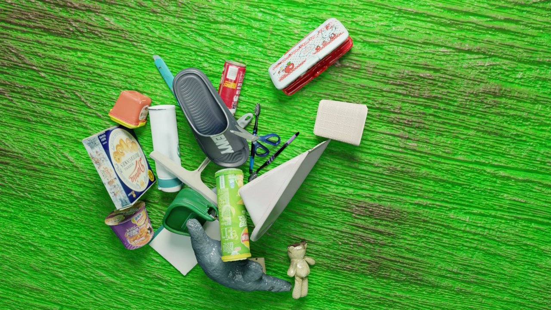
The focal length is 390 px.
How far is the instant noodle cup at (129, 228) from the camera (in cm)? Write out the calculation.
Edges: (104, 222), (145, 206)
Real size across the line of sight ≈ 11.8 cm
Apparent size = √((145 − 104)² + (222 − 206)²) = 44 px
Depth = focal length × real size ÷ apparent size = 390 × 11.8 ÷ 44 = 104.6 cm
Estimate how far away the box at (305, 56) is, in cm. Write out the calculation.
Edges: (275, 86), (345, 28)
Real size across the line of sight ≈ 21.0 cm
Apparent size = √((345 − 275)² + (86 − 28)²) = 91 px
Depth = focal length × real size ÷ apparent size = 390 × 21.0 ÷ 91 = 90.0 cm
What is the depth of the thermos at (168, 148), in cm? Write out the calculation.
Edges: (161, 105), (170, 192)
Real size across the line of sight ≈ 22.7 cm
Apparent size = √((170 − 161)² + (192 − 105)²) = 87 px
Depth = focal length × real size ÷ apparent size = 390 × 22.7 ÷ 87 = 101.8 cm
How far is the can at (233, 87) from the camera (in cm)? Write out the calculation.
Edges: (243, 63), (231, 113)
Real size across the line of sight ≈ 12.4 cm
Apparent size = √((243 − 231)² + (113 − 63)²) = 51 px
Depth = focal length × real size ÷ apparent size = 390 × 12.4 ÷ 51 = 94.8 cm
